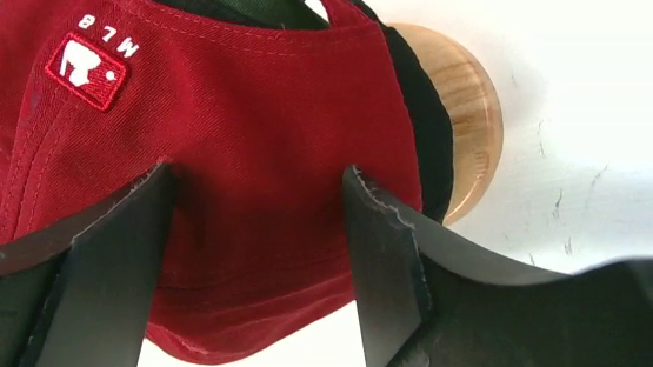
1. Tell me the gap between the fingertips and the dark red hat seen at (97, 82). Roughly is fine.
Roughly 2 inches
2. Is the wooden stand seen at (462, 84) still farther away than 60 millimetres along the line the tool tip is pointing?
Yes
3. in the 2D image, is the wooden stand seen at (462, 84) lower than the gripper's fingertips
No
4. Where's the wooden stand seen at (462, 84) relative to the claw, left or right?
Right
